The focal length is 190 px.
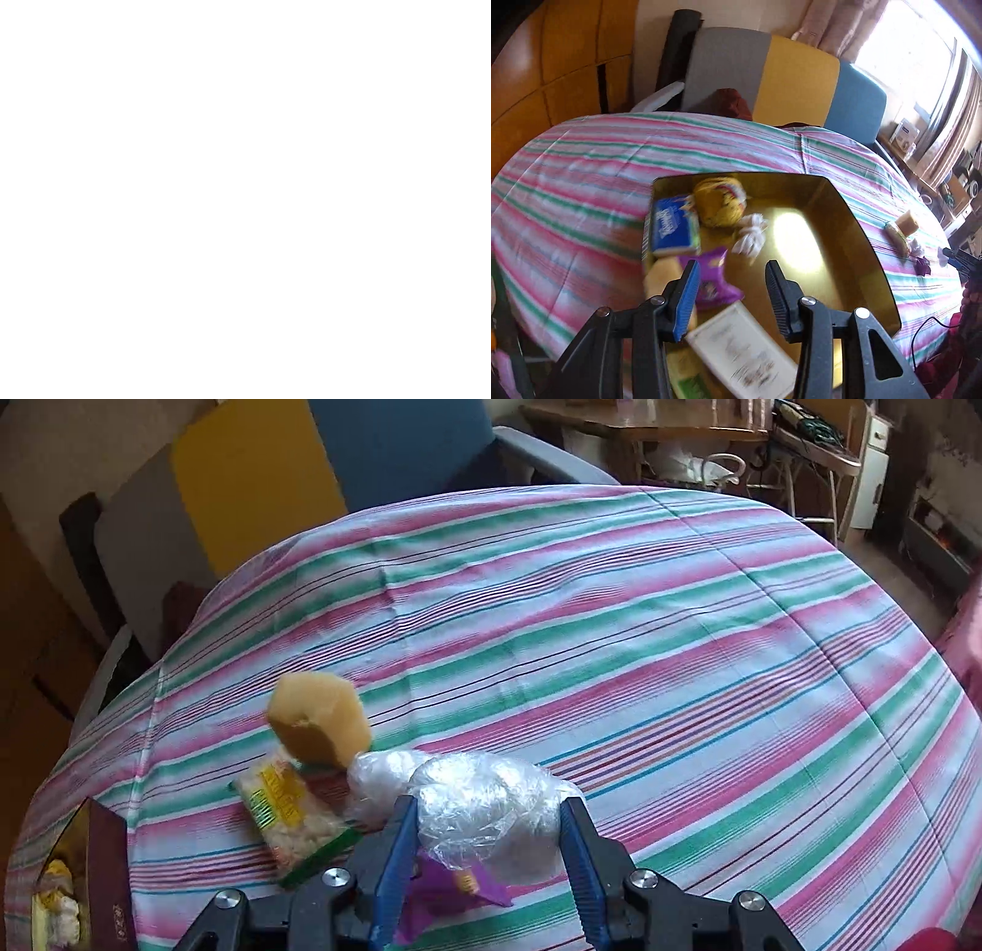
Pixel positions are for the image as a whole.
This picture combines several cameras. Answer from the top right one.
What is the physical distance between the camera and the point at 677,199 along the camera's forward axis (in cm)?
23.0

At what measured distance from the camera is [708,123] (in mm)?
435

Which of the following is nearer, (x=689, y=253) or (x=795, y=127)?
(x=689, y=253)

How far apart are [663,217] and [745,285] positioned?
0.411 feet

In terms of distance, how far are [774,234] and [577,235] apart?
290 millimetres

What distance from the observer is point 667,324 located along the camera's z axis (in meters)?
0.06

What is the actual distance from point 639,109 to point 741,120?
0.36 m

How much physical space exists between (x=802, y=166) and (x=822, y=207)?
0.453 feet

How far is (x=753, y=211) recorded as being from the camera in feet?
0.93

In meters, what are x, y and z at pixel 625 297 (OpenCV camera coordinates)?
(-0.120, 0.094, 0.174)

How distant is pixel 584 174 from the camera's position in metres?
0.28

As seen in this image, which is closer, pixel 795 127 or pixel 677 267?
pixel 677 267

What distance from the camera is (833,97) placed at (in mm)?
732

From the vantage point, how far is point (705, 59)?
69.4cm

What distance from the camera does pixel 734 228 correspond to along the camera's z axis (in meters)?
0.24

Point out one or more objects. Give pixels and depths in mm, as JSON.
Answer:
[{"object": "white card", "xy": [746, 346], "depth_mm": 122}, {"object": "blue tissue pack", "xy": [672, 227], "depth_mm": 206}, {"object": "purple packet", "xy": [712, 276], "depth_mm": 172}, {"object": "white knotted cloth", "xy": [750, 235], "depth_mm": 214}, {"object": "gold box", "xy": [869, 246], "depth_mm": 212}]

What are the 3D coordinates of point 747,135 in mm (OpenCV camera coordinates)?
(38, -191, 431)
